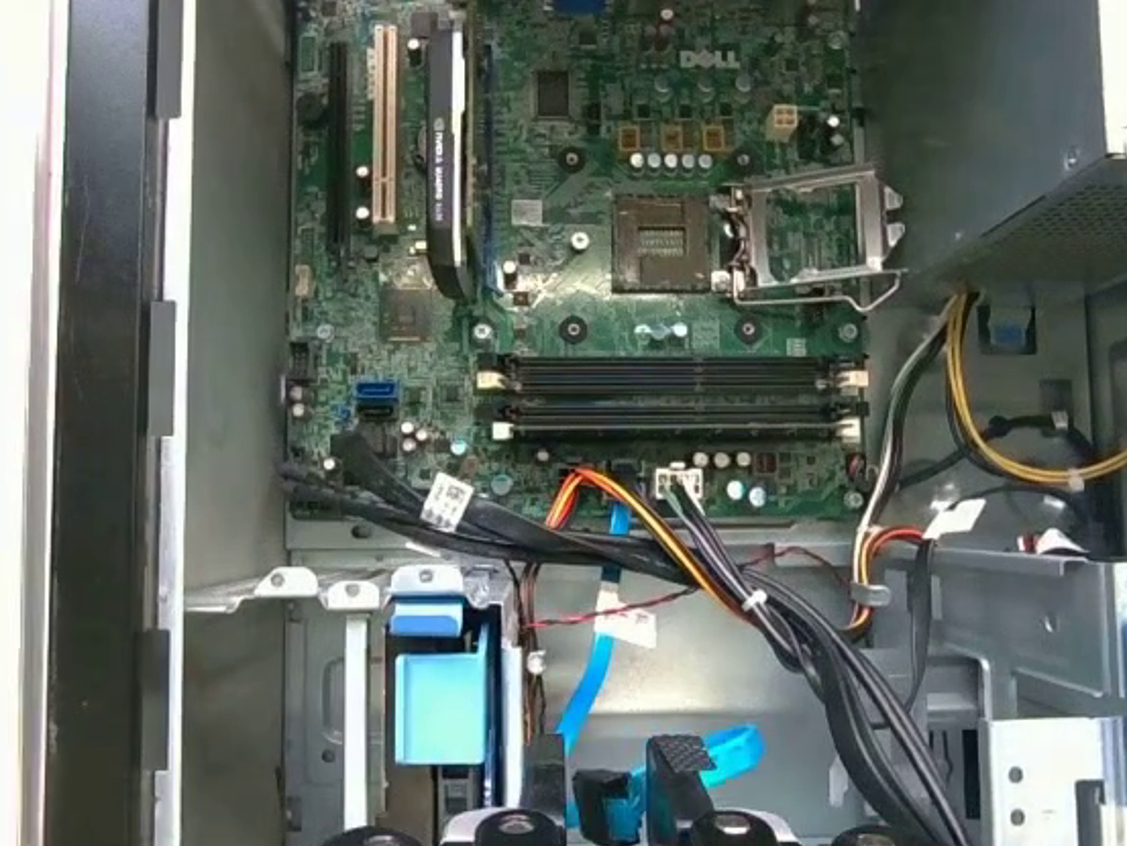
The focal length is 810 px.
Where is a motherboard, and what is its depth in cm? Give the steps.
Position in the image: (577, 227)
Edges: (291, 232), (864, 244)
Apparent span = √((864 − 291)² + (244 − 232)²) = 573 px
Real span ≈ 24.3 cm
Distance from the camera = focal length × real span / apparent span = 810 × 24.3 / 573 = 34.4 cm
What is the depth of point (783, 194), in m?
0.349
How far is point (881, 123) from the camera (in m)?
0.343
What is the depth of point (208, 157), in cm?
25.5
